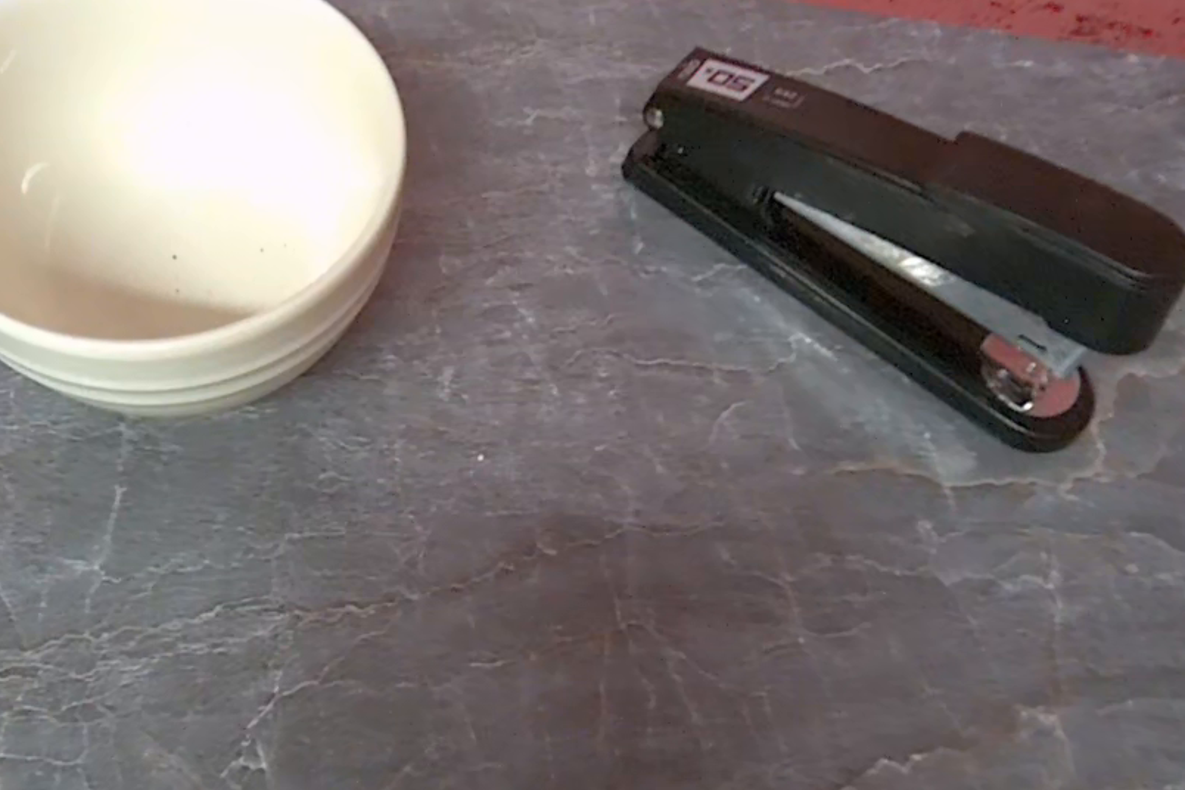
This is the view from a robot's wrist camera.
> What is the longest measurement of the stapler in cm? Just the number.
13.8
> Say the depth of the cream bowl at pixel (143,156). Report lengths in cm. Just the number.
27.2
